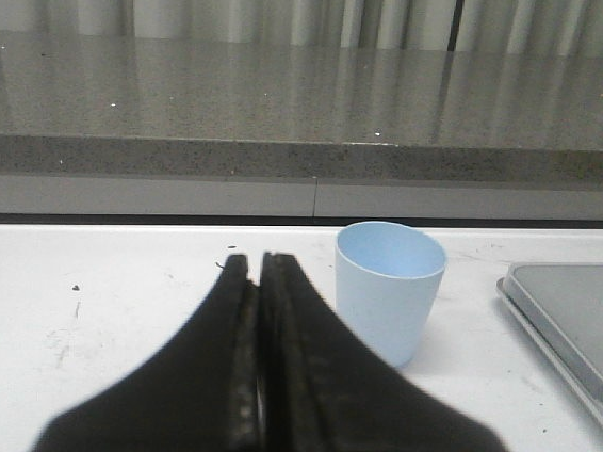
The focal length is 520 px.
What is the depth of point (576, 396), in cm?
35.3
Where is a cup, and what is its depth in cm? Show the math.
Pixel: (390, 286)
Edge pixels: (335, 272), (431, 307)
Size in the image = sqrt((431 - 335)^2 + (307 - 272)^2) = 102 px
Actual size: about 6.7 cm
Depth = focal length * actual size / size in the image = 520 * 6.7 / 102 = 34.2 cm
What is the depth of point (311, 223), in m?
0.571
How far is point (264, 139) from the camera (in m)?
0.526
